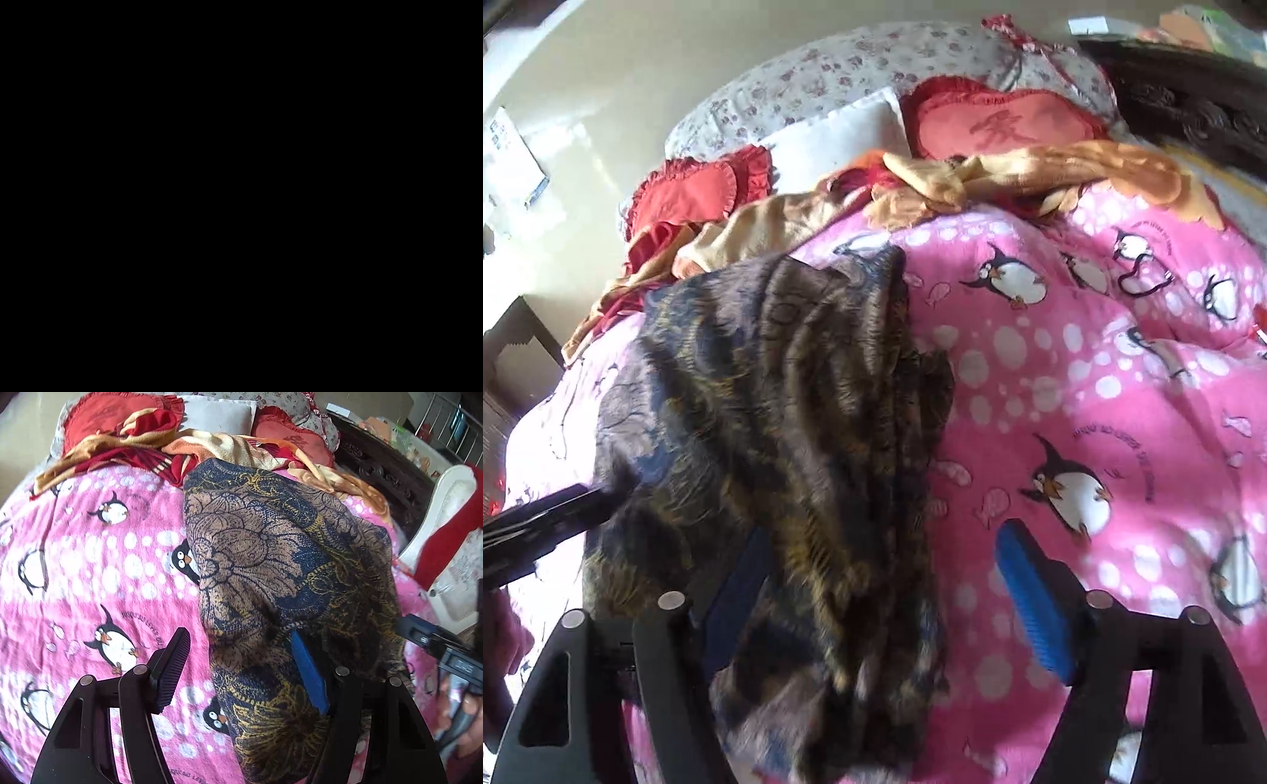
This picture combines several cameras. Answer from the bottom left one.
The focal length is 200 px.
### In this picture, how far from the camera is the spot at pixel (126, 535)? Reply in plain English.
The range from the camera to the spot at pixel (126, 535) is 15 centimeters.

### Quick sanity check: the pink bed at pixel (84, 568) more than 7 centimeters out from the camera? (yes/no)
Yes.

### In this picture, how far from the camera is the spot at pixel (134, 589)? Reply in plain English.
The spot at pixel (134, 589) lies at roughly 15 centimeters from the camera.

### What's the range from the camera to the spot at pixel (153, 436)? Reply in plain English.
The spot at pixel (153, 436) appears at a camera distance of 20 centimeters.

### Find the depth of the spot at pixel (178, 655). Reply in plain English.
The camera sees the spot at pixel (178, 655) at a depth of 9 centimeters.

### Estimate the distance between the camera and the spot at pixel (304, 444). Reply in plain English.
The range from the camera to the spot at pixel (304, 444) is 61 centimeters.

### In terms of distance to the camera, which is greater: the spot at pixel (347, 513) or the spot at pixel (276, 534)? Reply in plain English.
Of the spot at pixel (347, 513) and the spot at pixel (276, 534), the one sitting further away is the spot at pixel (347, 513).

